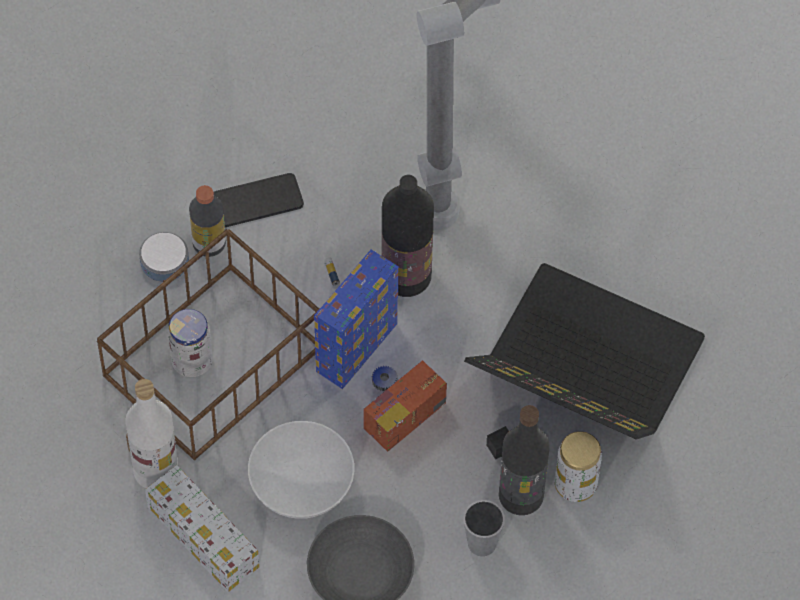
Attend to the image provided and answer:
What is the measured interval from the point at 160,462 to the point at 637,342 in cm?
85.4

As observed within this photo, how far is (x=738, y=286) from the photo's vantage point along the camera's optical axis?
5225mm

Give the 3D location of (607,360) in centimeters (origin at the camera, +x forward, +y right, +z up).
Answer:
(513.7, 35.5, -10.4)

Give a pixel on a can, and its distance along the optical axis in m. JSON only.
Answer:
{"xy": [163, 255], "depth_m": 5.204}

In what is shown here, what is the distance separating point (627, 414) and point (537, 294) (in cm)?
27.5

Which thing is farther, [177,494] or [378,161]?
[378,161]

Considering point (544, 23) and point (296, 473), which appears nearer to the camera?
point (296, 473)

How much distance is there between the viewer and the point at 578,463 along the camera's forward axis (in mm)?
4908

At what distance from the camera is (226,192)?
5.299 m

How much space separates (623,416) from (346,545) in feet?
1.703

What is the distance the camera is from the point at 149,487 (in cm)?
494.7

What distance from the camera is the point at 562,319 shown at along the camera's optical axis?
203.77 inches

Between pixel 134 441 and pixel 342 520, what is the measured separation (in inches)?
14.61

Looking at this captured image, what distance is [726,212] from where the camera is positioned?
529.7cm

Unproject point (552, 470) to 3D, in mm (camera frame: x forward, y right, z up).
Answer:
(5048, 257, -287)

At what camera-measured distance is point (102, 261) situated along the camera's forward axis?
5.238m

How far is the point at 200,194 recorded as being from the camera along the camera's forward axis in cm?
511.0

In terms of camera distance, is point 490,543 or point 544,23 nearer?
point 490,543
